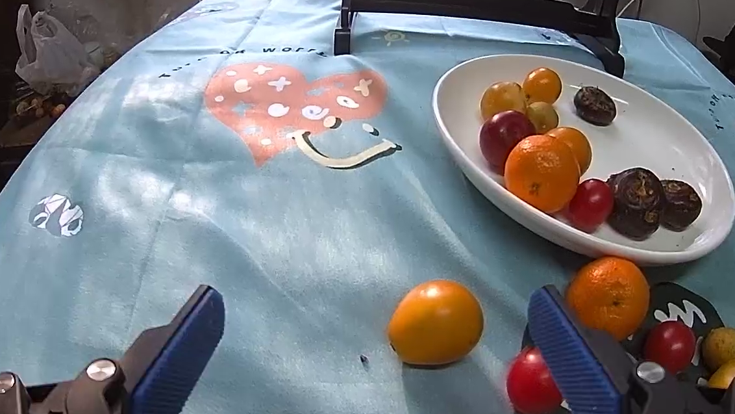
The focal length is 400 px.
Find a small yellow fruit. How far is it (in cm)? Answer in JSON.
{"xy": [437, 322], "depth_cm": 15.6}
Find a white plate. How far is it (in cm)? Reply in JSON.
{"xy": [650, 135], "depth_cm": 31.3}
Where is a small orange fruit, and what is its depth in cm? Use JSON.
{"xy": [607, 293], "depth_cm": 16.1}
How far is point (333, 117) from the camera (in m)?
0.306
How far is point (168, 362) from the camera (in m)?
0.075
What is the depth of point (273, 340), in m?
0.172
